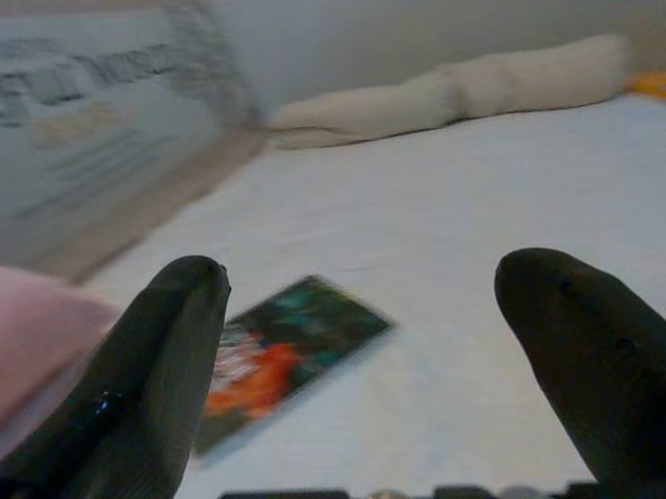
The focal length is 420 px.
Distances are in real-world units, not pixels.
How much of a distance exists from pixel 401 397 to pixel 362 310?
4.49 inches

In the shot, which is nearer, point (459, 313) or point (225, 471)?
point (225, 471)

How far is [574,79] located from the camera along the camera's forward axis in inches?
35.12

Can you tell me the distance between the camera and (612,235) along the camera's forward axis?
0.462 metres

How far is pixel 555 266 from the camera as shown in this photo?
0.086 metres

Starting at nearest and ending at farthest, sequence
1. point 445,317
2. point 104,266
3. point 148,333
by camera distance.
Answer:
1. point 148,333
2. point 445,317
3. point 104,266

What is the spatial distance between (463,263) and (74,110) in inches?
27.18

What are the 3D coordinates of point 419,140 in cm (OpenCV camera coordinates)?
(18.7, -22.9, 91.1)

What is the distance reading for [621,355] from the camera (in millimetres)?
66

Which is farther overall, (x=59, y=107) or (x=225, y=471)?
(x=59, y=107)

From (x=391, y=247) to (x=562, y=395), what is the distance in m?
0.455

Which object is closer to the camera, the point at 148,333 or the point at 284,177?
the point at 148,333

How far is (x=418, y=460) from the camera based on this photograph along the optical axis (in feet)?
0.903

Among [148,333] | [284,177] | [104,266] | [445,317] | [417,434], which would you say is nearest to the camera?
[148,333]

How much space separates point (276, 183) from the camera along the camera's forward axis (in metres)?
0.878

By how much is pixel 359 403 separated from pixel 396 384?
0.112 feet

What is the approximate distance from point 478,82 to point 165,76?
70.5cm

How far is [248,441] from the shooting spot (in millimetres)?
311

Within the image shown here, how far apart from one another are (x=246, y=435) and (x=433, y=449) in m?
0.136

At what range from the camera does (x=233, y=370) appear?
37.5cm

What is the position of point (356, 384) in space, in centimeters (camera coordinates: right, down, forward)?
(1.9, 11.0, 34.1)

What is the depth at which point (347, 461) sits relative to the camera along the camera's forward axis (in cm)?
28.4

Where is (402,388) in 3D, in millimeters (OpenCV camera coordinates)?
(54, 110, 331)
